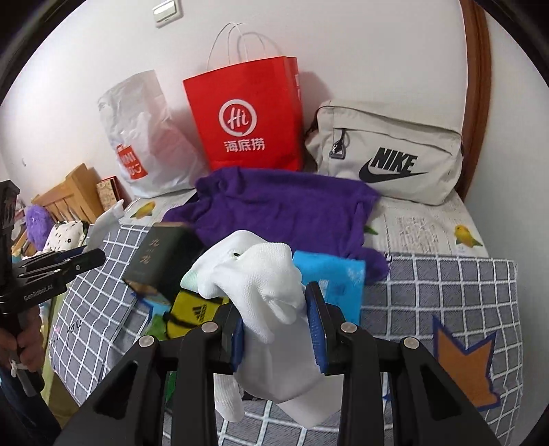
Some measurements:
Looking at this photo, what's the depth of pixel (264, 348)? I need it in metres. Number only. 0.088
Distance of pixel (350, 250) from the lens? I need it in metres. Number only. 0.269
Quick one: depth of pixel (135, 264)? I need it in metres. Number only. 0.263
Checking: how far is pixel (421, 207) from my camera right now? I need it in metres. Number only. 0.364
Which is at a greater distance from the camera, pixel (249, 175) or pixel (357, 182)? pixel (249, 175)
What's the distance to pixel (240, 61) from the camera position? I need it in metres. Number only. 0.387
